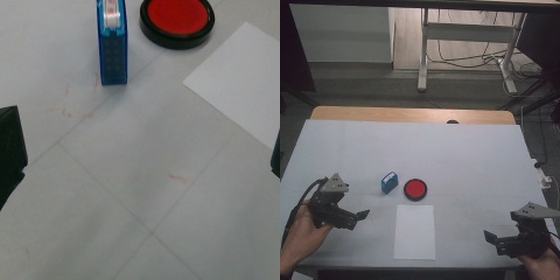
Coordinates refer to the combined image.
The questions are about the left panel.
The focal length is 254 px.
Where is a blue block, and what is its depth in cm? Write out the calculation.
Position in the image: (112, 44)
Endpoints: (99, 43), (127, 41)
Span in pixels = sqrt((127 - 99)^2 + (43 - 41)^2) = 28 px
Real span ≈ 2.0 cm
Depth = focal length * real span / span in pixels = 254 * 2.0 / 28 = 18.1 cm
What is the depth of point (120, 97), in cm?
20.4
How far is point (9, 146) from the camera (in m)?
0.079
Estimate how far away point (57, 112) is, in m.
0.195
